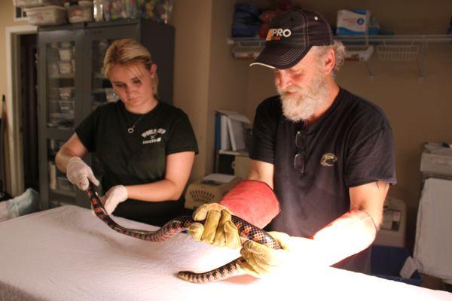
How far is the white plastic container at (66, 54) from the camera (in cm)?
366.8
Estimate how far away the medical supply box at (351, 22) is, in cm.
295.7
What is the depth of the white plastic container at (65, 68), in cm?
368.8
